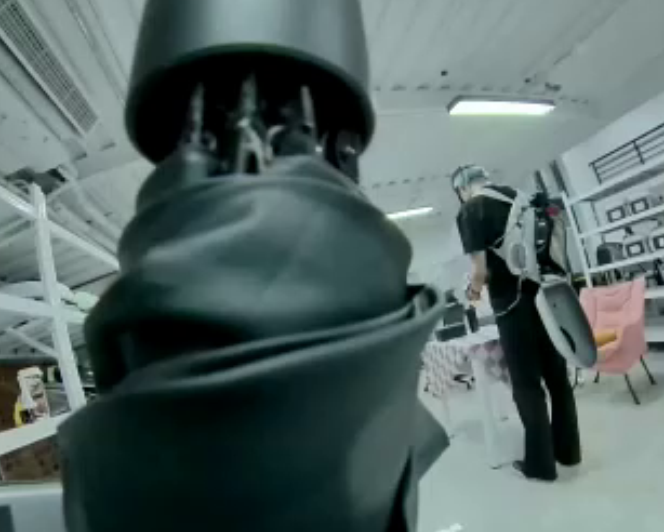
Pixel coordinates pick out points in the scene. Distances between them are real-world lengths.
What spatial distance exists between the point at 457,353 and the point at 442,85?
2.401 metres

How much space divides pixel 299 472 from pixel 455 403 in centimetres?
376.7

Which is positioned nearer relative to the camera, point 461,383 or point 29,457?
point 29,457

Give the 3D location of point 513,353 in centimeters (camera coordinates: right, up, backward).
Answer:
(96.5, -40.6, -161.1)

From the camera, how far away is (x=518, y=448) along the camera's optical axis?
1.870m

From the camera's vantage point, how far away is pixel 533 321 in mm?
1600

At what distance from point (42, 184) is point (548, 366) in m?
3.346

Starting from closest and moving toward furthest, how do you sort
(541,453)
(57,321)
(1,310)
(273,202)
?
(273,202)
(1,310)
(57,321)
(541,453)

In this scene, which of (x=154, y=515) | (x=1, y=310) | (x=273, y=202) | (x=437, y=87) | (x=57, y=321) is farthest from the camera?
(x=437, y=87)

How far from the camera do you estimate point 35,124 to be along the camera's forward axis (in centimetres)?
138.7

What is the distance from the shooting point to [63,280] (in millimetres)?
1734

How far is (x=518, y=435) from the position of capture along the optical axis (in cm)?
206.4

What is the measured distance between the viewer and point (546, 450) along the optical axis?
4.739 ft

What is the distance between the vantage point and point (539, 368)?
61.61 inches

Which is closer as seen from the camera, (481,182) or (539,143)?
(481,182)

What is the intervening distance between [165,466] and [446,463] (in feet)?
8.019

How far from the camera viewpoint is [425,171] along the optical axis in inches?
186.56

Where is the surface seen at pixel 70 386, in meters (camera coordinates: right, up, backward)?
(-0.976, -0.394, -0.922)

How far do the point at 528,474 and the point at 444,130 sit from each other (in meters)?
3.468

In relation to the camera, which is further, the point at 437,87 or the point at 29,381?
the point at 437,87

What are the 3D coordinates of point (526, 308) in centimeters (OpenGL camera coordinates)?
(100.3, -16.8, -161.1)

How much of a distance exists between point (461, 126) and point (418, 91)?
0.999 m

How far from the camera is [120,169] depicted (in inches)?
89.88
